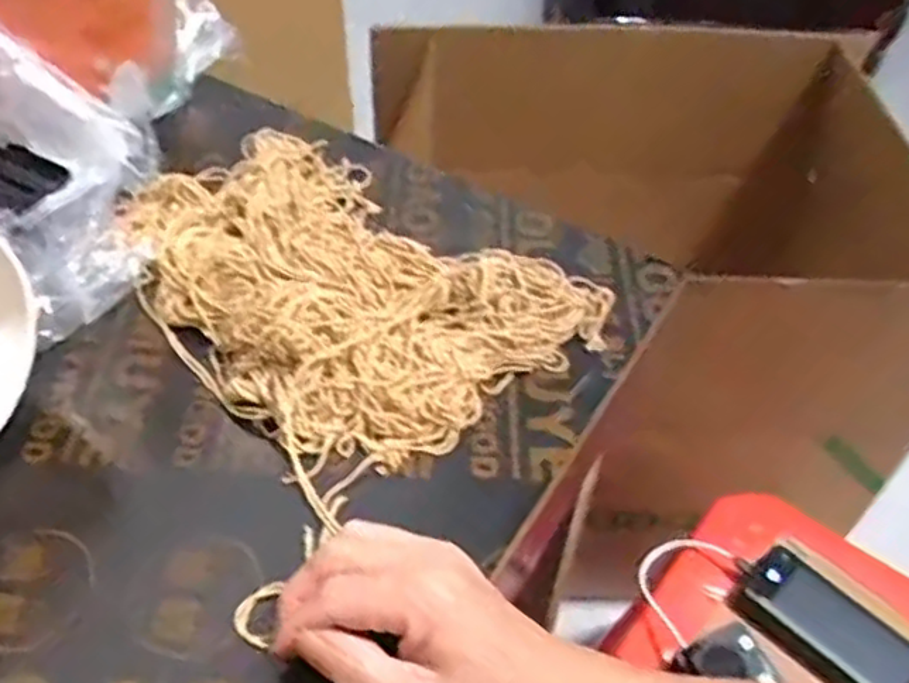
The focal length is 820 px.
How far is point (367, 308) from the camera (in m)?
0.522
